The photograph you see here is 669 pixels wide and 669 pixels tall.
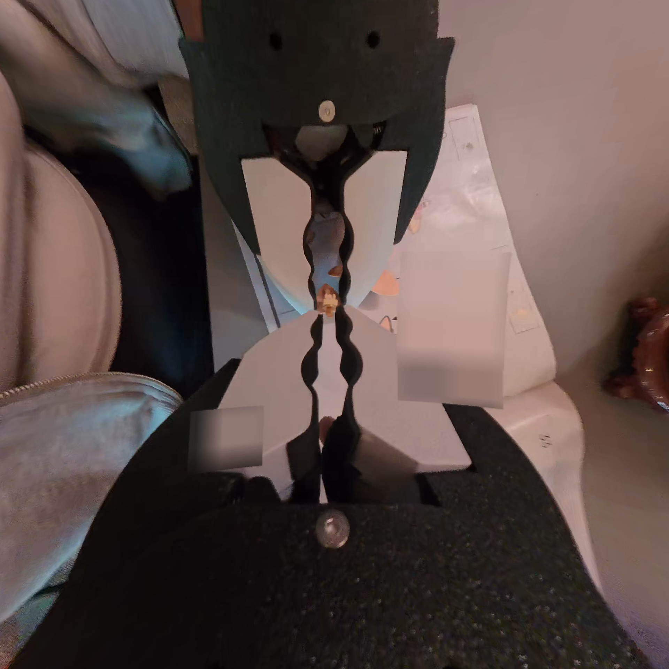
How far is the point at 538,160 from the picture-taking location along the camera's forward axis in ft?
0.64

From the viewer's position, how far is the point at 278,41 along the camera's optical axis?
0.290ft

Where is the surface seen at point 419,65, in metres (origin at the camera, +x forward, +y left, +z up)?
(0.094, -0.029, 0.090)

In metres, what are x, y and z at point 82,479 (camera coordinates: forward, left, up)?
(0.167, 0.150, -0.086)

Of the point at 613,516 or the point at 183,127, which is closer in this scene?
the point at 613,516

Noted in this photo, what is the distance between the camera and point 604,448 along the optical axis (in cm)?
20.0

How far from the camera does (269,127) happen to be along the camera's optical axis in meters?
0.11

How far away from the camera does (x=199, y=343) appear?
265 millimetres

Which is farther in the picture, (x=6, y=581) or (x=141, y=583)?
(x=6, y=581)

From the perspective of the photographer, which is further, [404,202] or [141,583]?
[404,202]

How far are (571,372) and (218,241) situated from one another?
0.26m

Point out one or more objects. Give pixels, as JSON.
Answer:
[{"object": "loose peach petal", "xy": [385, 284]}]

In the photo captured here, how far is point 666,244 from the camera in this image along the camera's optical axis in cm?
20.4

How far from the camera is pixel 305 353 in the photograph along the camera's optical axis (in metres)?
0.10

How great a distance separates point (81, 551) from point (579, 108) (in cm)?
32.8

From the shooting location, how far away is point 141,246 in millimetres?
229

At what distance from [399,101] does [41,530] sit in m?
0.26

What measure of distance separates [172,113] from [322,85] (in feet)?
0.68
